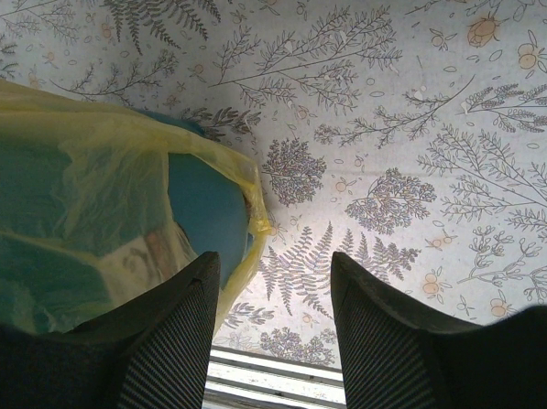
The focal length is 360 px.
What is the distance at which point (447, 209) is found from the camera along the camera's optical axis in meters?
0.298

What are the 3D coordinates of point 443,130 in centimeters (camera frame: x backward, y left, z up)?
(-28.5, -13.6, 5.9)

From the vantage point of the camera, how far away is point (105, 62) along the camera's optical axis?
0.362 m

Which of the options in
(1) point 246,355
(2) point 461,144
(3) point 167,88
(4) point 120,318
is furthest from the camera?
(1) point 246,355

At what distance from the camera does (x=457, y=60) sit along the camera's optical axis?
27.0 cm

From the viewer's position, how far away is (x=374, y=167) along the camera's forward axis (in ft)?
1.012

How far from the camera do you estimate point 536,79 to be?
0.257 metres

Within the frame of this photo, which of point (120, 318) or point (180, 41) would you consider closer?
point (120, 318)

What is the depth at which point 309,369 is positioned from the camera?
0.377m

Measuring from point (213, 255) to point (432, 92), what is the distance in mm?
232

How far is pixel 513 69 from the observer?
260 mm

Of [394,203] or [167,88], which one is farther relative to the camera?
[167,88]

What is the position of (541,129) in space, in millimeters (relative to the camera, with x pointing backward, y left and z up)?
(-263, -199, 56)

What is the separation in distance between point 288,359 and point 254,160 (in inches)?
8.59

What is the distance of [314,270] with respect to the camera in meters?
0.349

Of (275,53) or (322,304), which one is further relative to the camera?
(322,304)

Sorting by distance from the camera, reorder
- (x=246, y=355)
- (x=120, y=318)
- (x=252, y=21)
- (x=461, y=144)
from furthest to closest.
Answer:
(x=246, y=355) → (x=252, y=21) → (x=461, y=144) → (x=120, y=318)

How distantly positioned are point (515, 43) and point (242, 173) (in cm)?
22.7

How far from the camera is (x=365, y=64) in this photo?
292mm

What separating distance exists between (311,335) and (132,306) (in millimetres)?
309

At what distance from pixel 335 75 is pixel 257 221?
144mm

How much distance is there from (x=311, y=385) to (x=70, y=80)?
420mm

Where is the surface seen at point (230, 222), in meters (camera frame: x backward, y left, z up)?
(-0.283, 0.034, -0.015)
